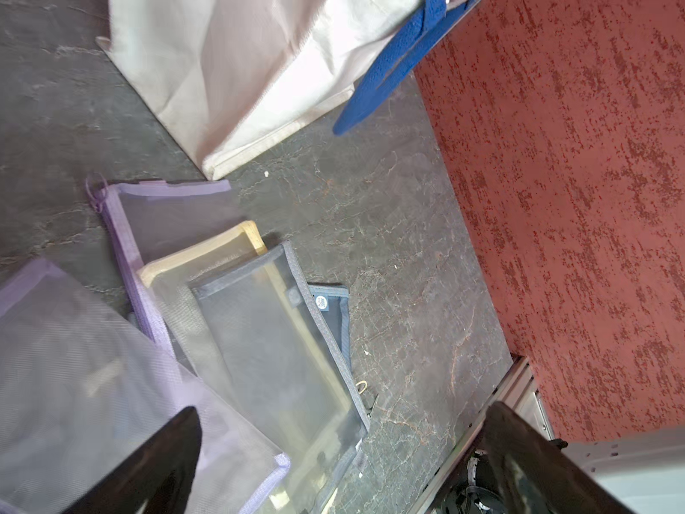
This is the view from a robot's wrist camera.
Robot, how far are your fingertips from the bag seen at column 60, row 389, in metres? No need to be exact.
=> 0.23
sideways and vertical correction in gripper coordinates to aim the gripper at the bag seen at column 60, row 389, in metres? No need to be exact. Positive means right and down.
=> (-0.20, 0.08)
